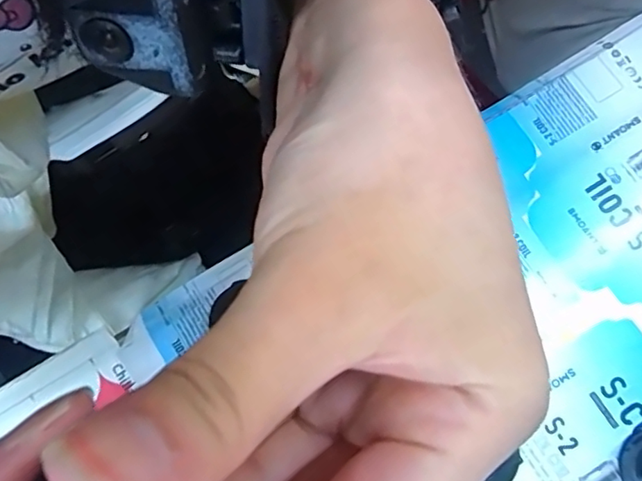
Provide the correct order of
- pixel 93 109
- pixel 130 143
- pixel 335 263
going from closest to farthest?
pixel 335 263
pixel 93 109
pixel 130 143

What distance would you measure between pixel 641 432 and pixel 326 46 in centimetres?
20.6

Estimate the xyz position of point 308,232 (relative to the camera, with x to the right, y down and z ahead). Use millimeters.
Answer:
(-2, -1, 89)

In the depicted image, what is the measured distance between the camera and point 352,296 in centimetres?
8.4

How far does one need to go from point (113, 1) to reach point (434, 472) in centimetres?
11.2

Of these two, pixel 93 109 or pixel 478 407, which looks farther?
pixel 93 109

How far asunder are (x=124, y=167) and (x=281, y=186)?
0.255 metres

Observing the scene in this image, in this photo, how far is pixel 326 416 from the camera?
113mm

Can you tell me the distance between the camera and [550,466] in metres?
0.223

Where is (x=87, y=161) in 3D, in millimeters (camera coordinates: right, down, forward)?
(-128, -44, 312)

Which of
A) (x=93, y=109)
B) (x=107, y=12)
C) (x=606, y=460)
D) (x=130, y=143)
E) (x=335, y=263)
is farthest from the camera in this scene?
(x=130, y=143)

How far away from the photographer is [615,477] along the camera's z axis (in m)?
0.220

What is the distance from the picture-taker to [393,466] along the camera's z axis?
0.087 metres

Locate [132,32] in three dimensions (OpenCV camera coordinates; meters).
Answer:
(-0.042, -0.046, 0.125)

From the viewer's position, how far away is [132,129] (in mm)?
313

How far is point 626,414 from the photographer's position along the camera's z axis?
226 mm

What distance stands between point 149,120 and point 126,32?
198 millimetres

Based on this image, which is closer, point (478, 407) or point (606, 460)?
point (478, 407)

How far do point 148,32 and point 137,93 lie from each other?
17.8cm

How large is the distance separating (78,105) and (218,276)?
11.9cm

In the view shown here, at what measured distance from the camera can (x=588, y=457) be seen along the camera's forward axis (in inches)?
8.79

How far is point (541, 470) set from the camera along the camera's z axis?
8.78 inches

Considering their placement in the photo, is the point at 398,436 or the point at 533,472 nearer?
the point at 398,436
